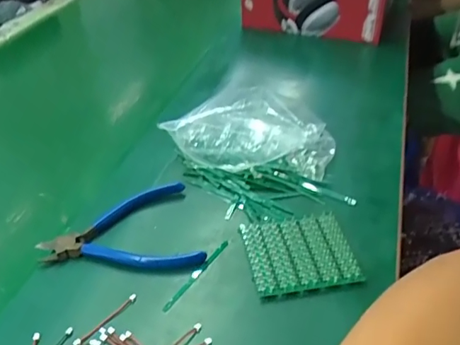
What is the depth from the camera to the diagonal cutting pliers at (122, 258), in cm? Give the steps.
Edge pixels: (35, 246), (206, 258)
Actual span parallel to the image plane ~ 15.7 cm
Apparent span = sqrt((206 - 35)**2 + (258 - 246)**2) = 171 px
Focal length ~ 480 px
Depth = focal length * actual span / apparent span = 480 * 15.7 / 171 = 44.1 cm
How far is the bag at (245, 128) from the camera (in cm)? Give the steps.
Edge pixels: (157, 125), (335, 145)
Actual span parallel to the image plane ~ 19.1 cm
Apparent span = sqrt((335 - 157)**2 + (145 - 125)**2) = 179 px
Depth = focal length * actual span / apparent span = 480 * 19.1 / 179 = 51.2 cm
